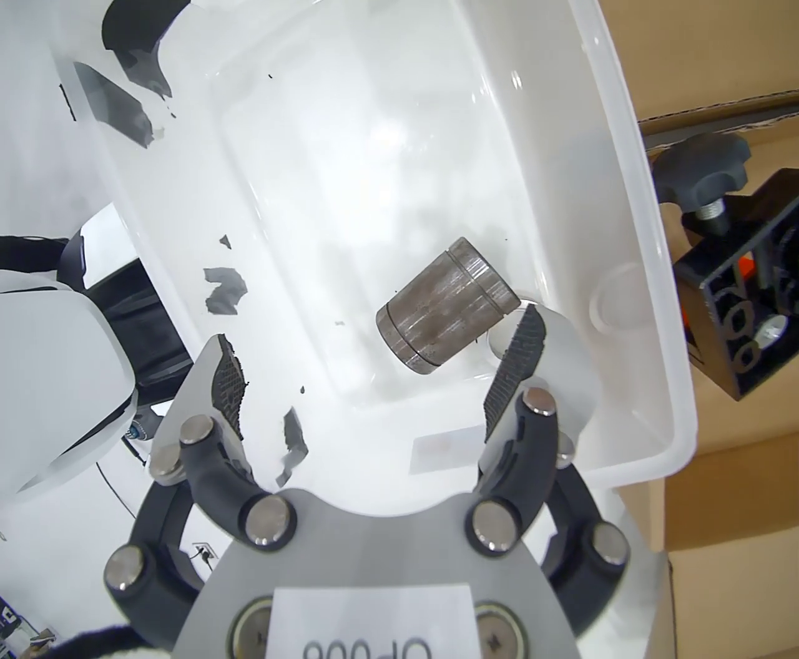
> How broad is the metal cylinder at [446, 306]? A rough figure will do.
roughly 48 mm
